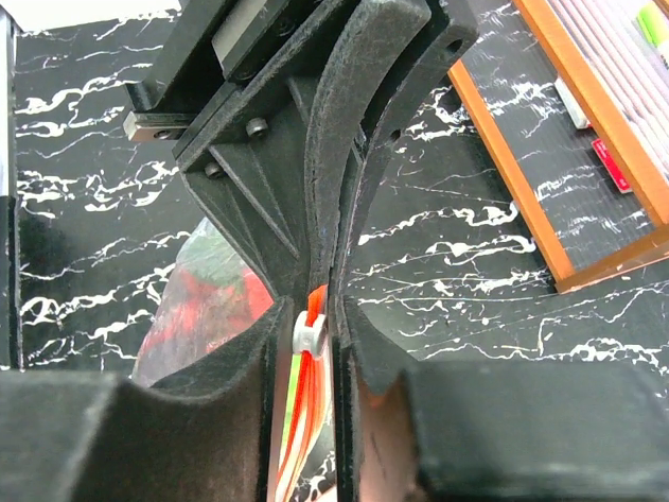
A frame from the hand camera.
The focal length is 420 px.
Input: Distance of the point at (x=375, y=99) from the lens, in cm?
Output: approx. 12.8 cm
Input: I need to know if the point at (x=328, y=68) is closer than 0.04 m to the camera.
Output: no
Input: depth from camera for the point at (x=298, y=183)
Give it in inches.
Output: approx. 5.4 in
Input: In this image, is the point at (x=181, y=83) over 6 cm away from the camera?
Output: yes
